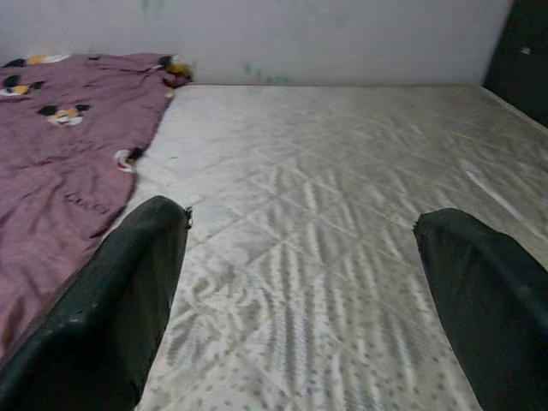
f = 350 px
[request] Depth reading at pixel (x=406, y=127)?
[reply] 992 mm
[request] Depth reading at pixel (x=353, y=375)?
[reply] 430 mm
[request] Depth-wise, which is further back, pixel (x=41, y=70) or pixel (x=448, y=243)?
[reply] pixel (x=41, y=70)
[request] Which one is deeper in the image, pixel (x=449, y=237) or pixel (x=408, y=175)?
[reply] pixel (x=408, y=175)
[request] How far does pixel (x=465, y=307) lie from the point of view of this shot?
[reply] 80 mm
[request] Pixel (x=408, y=175) and pixel (x=465, y=307): distance?
[reply] 770 mm
[request] Determine the distance from pixel (x=449, y=237) to pixel (x=41, y=70).
[reply] 1366 mm
[request] Report the point-to-point distance between pixel (x=406, y=127) and pixel (x=353, y=375).
[reply] 761 mm
